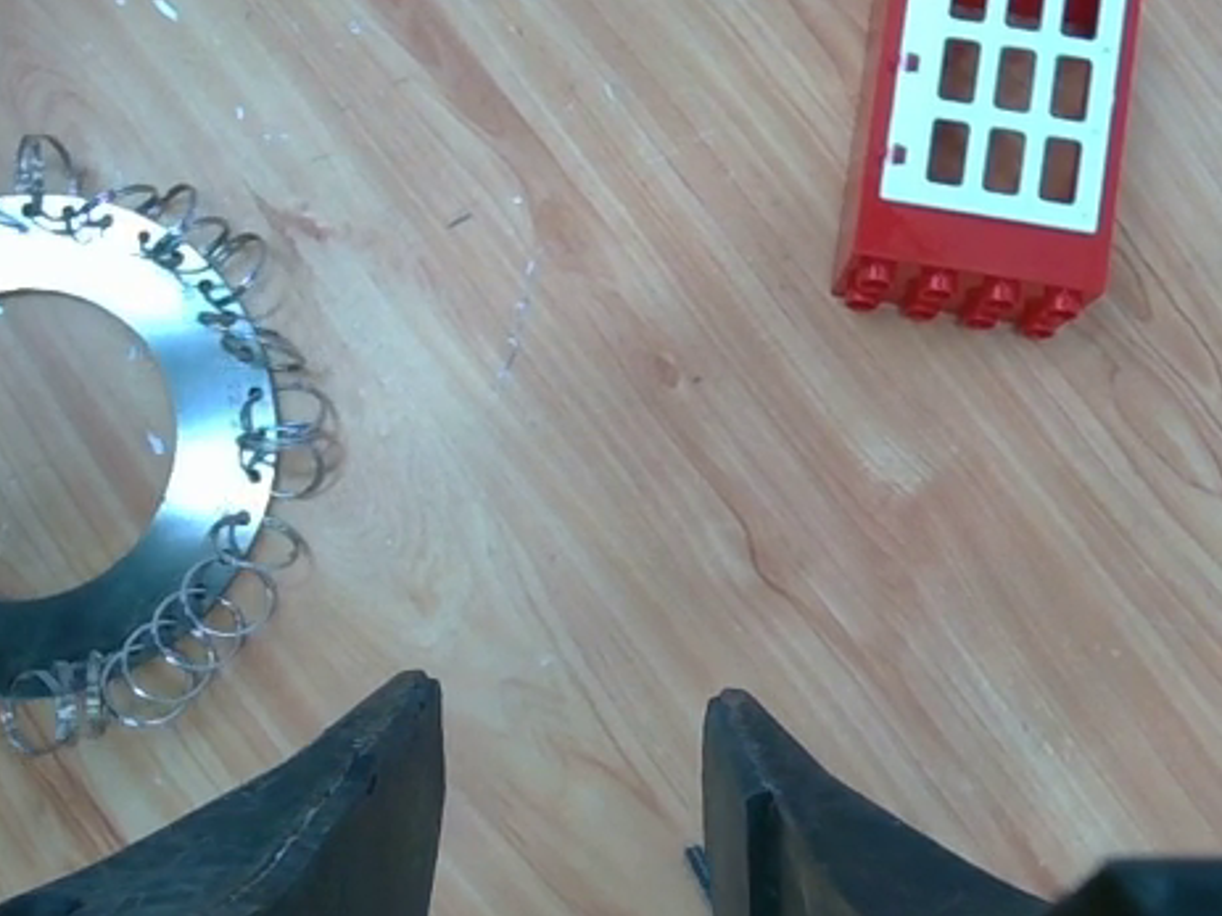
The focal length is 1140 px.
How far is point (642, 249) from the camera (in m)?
0.31
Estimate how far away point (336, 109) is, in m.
0.32
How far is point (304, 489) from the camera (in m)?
0.31
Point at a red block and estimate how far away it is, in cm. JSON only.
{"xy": [1001, 43], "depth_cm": 28.2}
